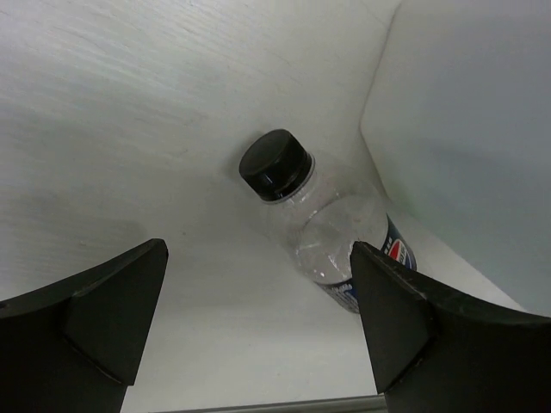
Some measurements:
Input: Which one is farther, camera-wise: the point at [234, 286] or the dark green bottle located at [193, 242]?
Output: Dark green bottle not visible.
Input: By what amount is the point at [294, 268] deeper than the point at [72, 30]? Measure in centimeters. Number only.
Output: 10.2
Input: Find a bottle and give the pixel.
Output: [331, 228]
